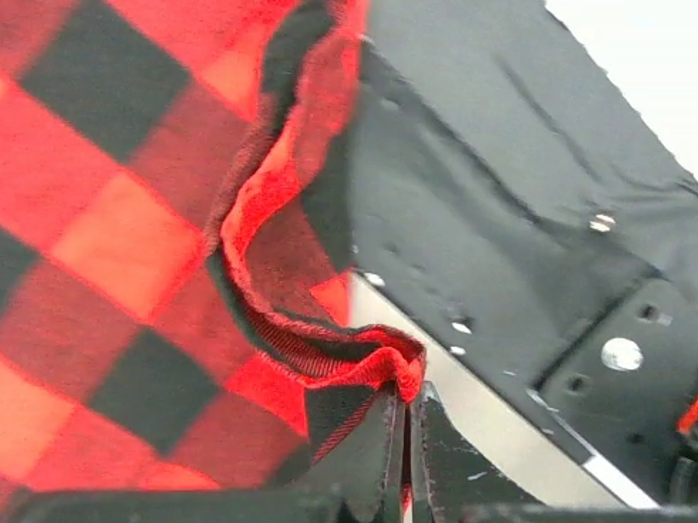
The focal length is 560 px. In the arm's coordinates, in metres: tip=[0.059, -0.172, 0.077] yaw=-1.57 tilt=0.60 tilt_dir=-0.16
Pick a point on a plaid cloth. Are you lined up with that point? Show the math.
Plaid cloth: at (124, 118)
Spot straight below the gripper: (391, 323)
Offset right in the picture ≈ -0.089 m
Offset up in the picture ≈ 0.075 m
Picture right, in the arm's axes = (cos(yaw), sin(yaw)) = (cos(-1.57), sin(-1.57)) = (0.001, -1.000)
Picture up, in the arm's axes = (-sin(yaw), cos(yaw)) = (1.000, 0.001)
Move = offset right · picture right + offset up · picture up = -0.089 · (0.001, -1.000) + 0.075 · (1.000, 0.001) = (0.075, 0.089) m
Goal = tip + move = (0.059, -0.172) + (0.075, 0.089) = (0.134, -0.083) m
Length of the move = √(0.075² + 0.089²) = 0.116 m
Lined up (within 0.02 m)? 0.116 ≥ 0.02, so no
